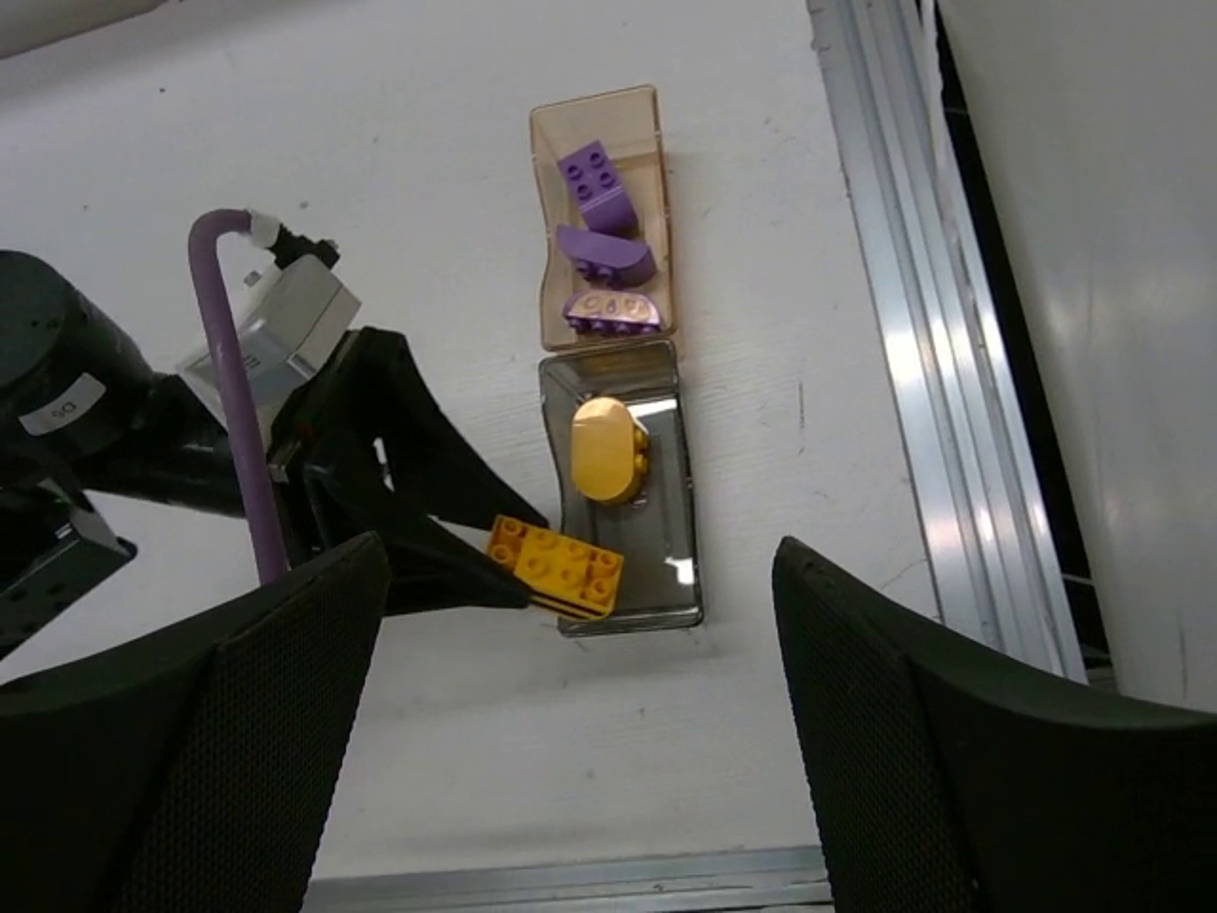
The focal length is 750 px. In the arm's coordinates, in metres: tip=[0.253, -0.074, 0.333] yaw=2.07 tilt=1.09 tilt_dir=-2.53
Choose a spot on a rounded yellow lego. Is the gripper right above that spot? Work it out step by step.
Rounded yellow lego: pixel (609, 449)
Going straight down, the gripper lands at: (708, 590)
Offset right in the picture ≈ -0.053 m
Offset up in the picture ≈ 0.082 m
Picture right, in the arm's axes = (cos(yaw), sin(yaw)) = (cos(2.07), sin(2.07)) = (-0.479, 0.878)
Picture up, in the arm's axes = (-sin(yaw), cos(yaw)) = (-0.878, -0.479)
Move = offset right × picture right + offset up × picture up = -0.053 × (-0.479, 0.878) + 0.082 × (-0.878, -0.479) = (-0.047, -0.086) m
Goal = tip + move = (0.253, -0.074) + (-0.047, -0.086) = (0.206, -0.160) m
Distance to move = √((-0.047)² + (-0.086)²) = 0.098 m
Lined up (within 0.02 m)? 0.098 ≥ 0.02, so no
